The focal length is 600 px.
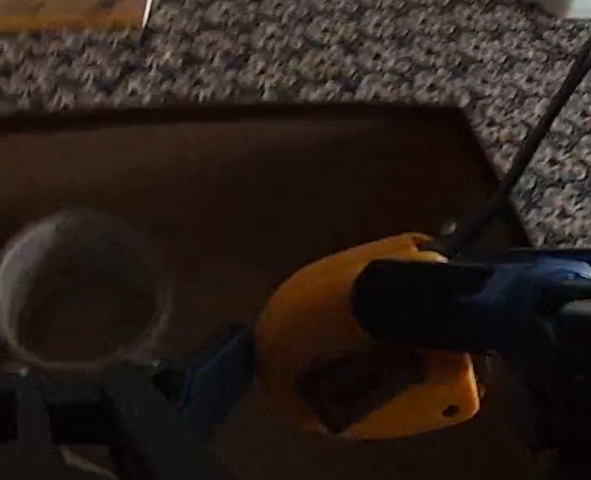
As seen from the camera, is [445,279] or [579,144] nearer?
[445,279]

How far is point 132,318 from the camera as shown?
0.989ft

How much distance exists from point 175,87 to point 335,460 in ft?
0.920

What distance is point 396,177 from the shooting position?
29.7cm

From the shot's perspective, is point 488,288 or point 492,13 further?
point 492,13

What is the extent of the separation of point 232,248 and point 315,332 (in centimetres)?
19.0

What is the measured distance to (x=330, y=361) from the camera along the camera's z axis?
136mm

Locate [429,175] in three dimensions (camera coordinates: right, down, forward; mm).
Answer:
(67, -32, 296)

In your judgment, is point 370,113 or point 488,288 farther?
point 370,113

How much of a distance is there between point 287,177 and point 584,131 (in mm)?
283

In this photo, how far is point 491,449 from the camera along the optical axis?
0.878ft

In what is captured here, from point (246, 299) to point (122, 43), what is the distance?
0.254 m

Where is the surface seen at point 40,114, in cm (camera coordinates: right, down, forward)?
(-11.0, -5.0, 23.6)

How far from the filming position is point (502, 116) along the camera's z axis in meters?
0.436

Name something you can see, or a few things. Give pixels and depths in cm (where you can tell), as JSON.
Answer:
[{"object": "patterned cloth", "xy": [383, 36], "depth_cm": 48.8}, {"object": "yellow tape measure", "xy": [301, 336], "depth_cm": 13.9}, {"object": "clear plastic cup", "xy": [76, 294]}, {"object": "open cardboard box", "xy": [220, 165], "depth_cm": 27.5}]

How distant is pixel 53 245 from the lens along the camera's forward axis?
276mm

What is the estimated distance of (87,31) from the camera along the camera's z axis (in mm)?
455

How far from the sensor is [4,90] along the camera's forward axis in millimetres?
404
